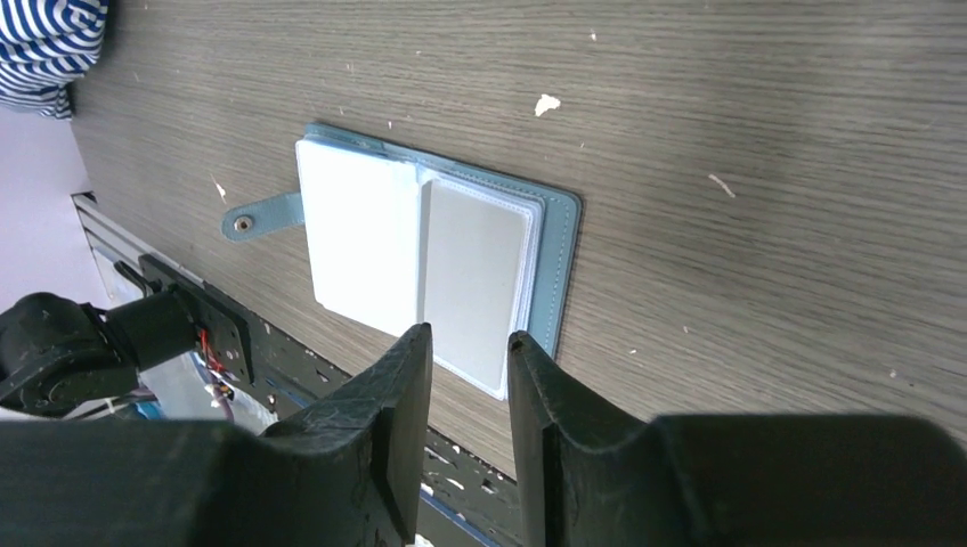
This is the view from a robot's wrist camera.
How much further along its pointing direction must the tool tip go to reach the level of the greyish card? Reply in plain English. The greyish card is 2.1 inches ahead.
Gripper aimed at the greyish card, within 0.9 inches? no
